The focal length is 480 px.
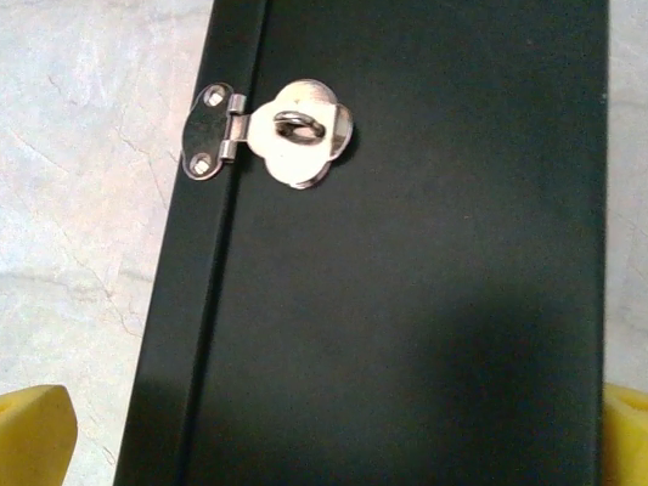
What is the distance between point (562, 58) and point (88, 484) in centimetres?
33.7

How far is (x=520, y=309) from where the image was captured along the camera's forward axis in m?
0.078

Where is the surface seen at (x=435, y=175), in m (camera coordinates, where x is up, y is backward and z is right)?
(0.012, -0.088, 0.020)

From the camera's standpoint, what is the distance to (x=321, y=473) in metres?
0.082

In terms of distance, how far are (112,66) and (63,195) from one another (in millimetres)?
109

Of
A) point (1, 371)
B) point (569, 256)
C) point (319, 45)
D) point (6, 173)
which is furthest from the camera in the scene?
point (6, 173)

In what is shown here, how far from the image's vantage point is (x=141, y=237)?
0.322 meters

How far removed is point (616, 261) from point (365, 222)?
0.656 ft

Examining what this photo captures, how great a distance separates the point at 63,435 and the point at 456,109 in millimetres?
97

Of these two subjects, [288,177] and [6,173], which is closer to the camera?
[288,177]

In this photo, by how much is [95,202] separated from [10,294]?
9.6 cm

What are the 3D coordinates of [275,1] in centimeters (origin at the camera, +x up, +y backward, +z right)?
(5.6, -10.8, -1.1)

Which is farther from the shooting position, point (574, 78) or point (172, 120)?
point (172, 120)

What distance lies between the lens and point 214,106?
0.103 m

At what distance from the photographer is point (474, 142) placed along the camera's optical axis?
0.087 metres

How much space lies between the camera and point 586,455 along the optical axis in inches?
2.81

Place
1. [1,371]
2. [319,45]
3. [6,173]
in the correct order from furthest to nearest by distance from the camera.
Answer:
[6,173]
[1,371]
[319,45]

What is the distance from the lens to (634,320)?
9.04 inches

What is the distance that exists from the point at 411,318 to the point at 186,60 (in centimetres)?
32.3

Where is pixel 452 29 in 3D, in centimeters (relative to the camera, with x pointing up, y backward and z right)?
(4.2, -9.3, 2.5)

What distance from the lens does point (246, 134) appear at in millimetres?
99

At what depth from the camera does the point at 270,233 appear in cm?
9.5
